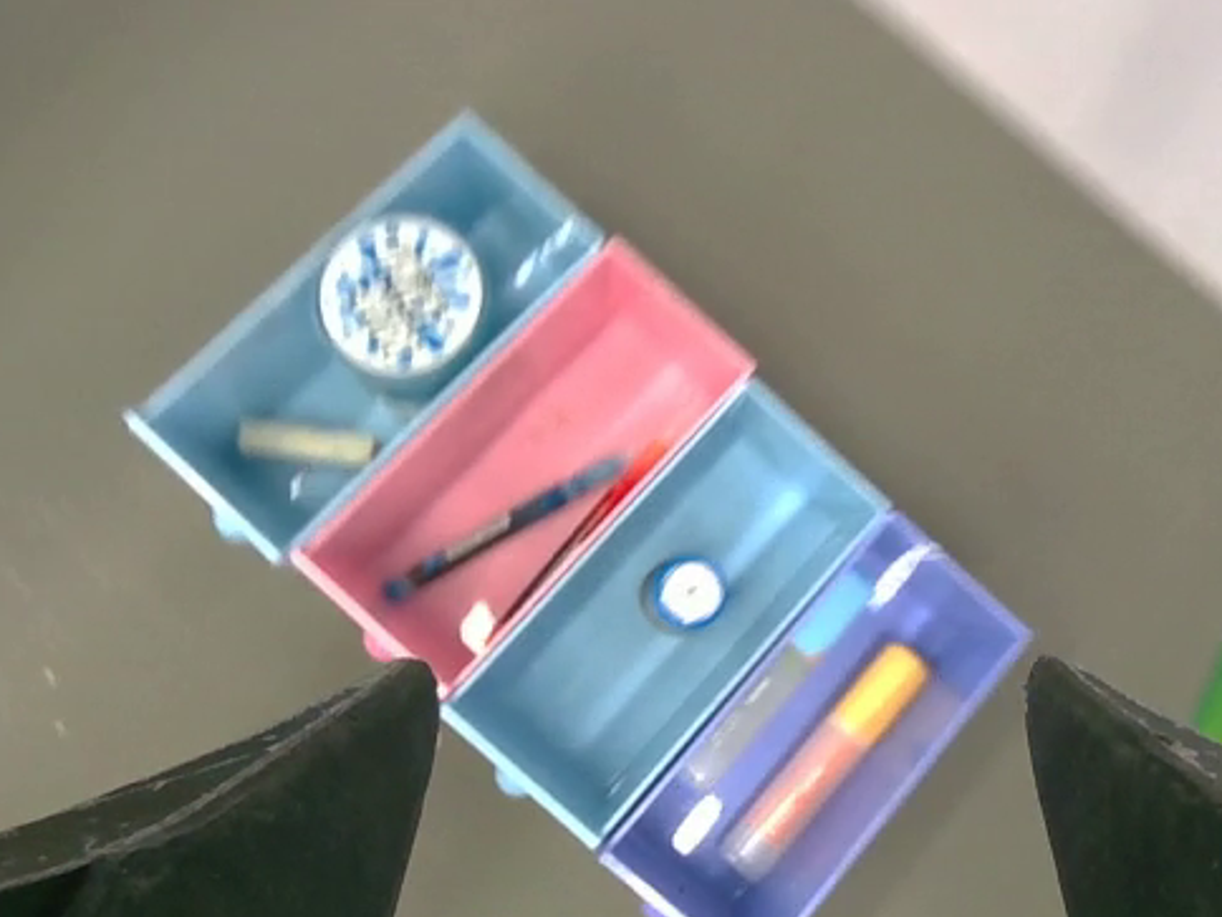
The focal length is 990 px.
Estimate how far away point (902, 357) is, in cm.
46.6
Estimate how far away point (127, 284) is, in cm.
42.2
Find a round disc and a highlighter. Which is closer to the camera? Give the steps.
Round disc: pixel (397, 296), depth ≈ 36.2 cm
Highlighter: pixel (831, 756), depth ≈ 42.1 cm
Compare the depths: 36.2 < 42.1
Closer to the camera: round disc
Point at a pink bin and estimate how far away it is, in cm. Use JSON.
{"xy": [629, 339], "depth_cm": 44.3}
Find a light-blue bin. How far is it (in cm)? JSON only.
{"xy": [768, 478], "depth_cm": 44.5}
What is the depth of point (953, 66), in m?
0.484
